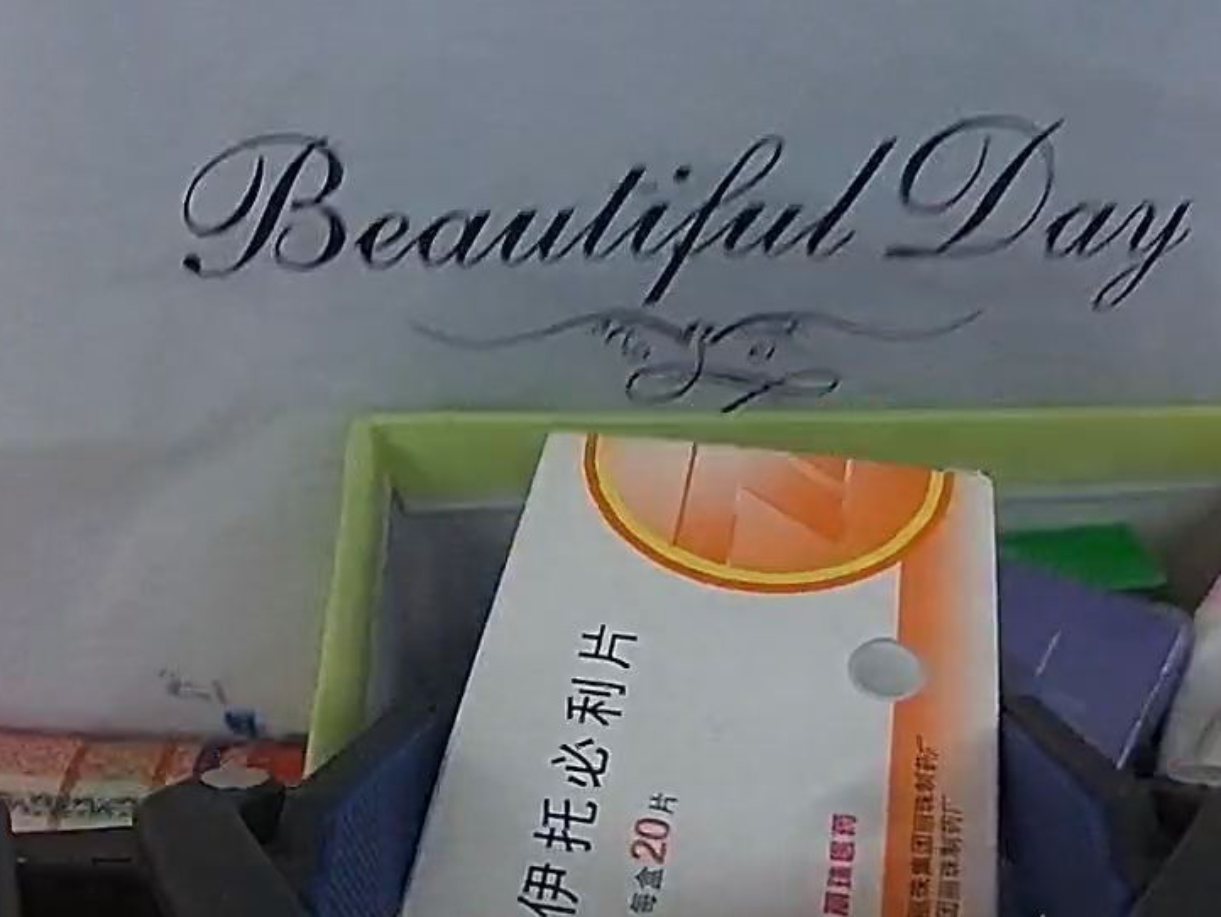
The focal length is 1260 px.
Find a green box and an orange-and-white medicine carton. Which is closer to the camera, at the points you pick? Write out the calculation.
Green box: pixel (1030, 449), depth ~ 23.1 cm
Orange-and-white medicine carton: pixel (711, 838), depth ~ 12.5 cm
Comparison: 12.5 < 23.1
Closer to the camera: orange-and-white medicine carton
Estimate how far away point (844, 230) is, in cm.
20.7
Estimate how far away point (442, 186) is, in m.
0.20
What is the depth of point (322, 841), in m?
0.11
